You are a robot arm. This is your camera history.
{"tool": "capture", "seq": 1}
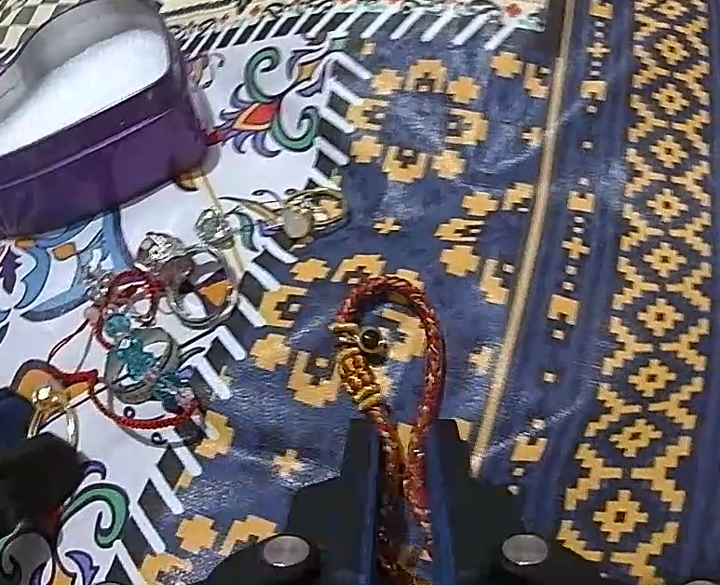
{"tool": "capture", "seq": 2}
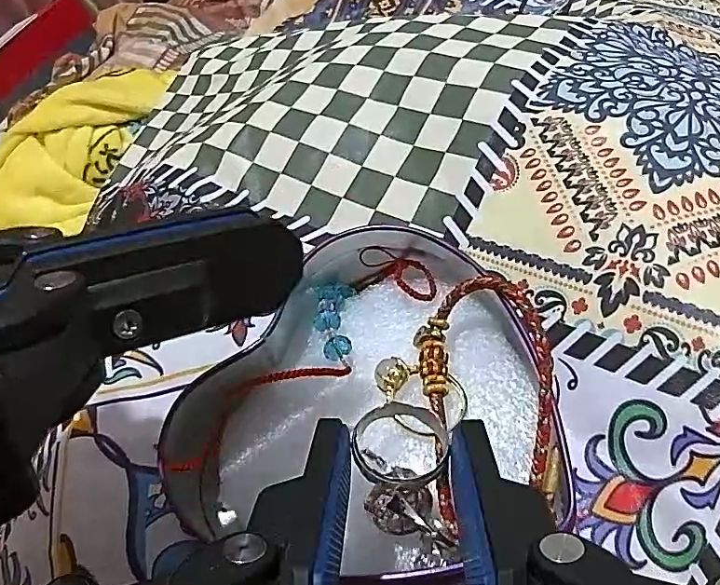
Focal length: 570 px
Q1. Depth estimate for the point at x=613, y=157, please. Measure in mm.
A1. About 173 mm.

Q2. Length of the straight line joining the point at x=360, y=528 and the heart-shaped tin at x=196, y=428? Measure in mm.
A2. About 49 mm.

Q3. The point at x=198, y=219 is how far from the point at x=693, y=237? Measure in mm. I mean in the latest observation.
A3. About 135 mm.

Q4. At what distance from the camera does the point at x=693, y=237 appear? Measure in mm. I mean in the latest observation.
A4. About 148 mm.

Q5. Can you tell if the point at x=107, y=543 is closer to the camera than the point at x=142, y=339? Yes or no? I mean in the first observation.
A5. Yes.

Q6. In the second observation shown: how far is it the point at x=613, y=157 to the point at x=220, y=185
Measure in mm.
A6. About 154 mm.

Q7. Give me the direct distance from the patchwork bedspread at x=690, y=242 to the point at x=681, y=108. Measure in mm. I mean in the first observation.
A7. About 47 mm.

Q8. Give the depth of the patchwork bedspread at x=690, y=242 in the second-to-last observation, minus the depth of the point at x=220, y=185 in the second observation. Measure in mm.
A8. -102 mm.

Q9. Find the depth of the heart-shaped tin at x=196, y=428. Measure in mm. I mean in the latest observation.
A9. About 142 mm.

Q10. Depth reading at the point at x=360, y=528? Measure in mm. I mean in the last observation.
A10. About 124 mm.

